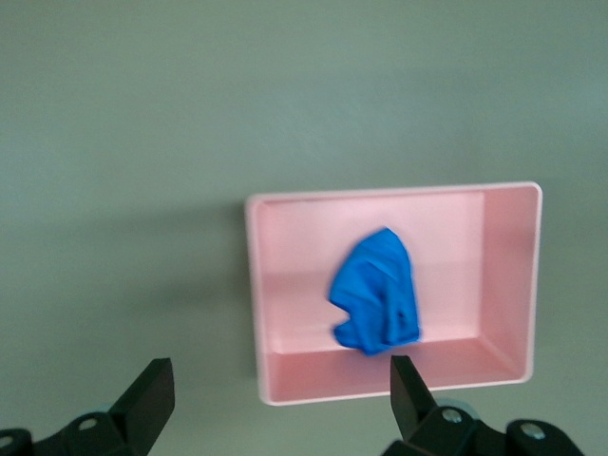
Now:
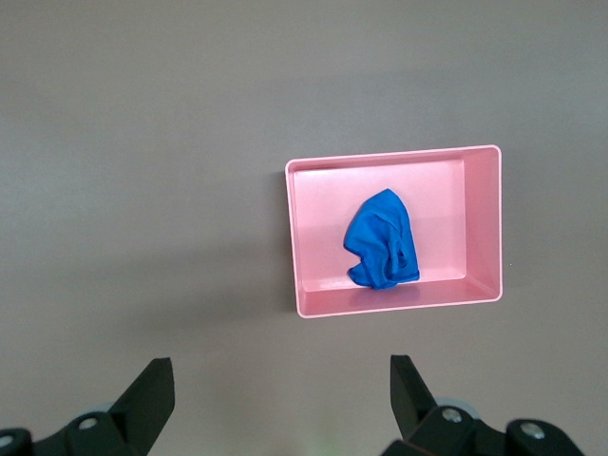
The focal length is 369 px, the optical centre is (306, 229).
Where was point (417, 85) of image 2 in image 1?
[429, 93]
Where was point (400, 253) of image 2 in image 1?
[400, 313]
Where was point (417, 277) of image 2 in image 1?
[418, 337]
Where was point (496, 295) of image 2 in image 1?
[521, 375]
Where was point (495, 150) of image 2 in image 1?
[534, 189]
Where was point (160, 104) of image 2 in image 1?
[80, 104]
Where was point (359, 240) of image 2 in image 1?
[347, 293]
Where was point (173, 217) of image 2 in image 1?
[101, 257]
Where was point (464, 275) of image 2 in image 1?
[475, 335]
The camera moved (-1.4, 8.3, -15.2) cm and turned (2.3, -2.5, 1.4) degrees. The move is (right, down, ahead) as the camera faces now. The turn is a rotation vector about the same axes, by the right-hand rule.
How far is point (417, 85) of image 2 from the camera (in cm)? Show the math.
Same point in image 1: (429, 93)
Lens distortion: small
With the camera's turn undone = (429, 93) rotated by (-2.3, 2.5, -1.4) degrees = (442, 105)
Parallax in x = 442 - 417 = 25 px
Pixels from centre = 442 - 306 = 136 px
Depth = (focal length * move right - pixels from centre * move ahead) / parallax = (369 * (-1.4) - 136 * (-15.2)) / 25 = (-516.6 - (-2067.2)) / 25 = 1550.6 / 25 = 62.0 cm
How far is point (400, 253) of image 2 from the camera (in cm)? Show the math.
Same point in image 1: (400, 313)
Lens distortion: small
With the camera's turn undone = (400, 313) rotated by (-2.3, 2.5, -1.4) degrees = (421, 327)
Parallax in y = 327 - 253 = 74 px
Pixels from centre = 327 - 229 = 98 px
Depth = (focal length * move down - pixels from centre * move ahead) / parallax = (369 * 8.3 - 98 * (-15.2)) / 74 = (3062.7 - (-1489.6)) / 74 = 4552.3 / 74 = 61.5 cm
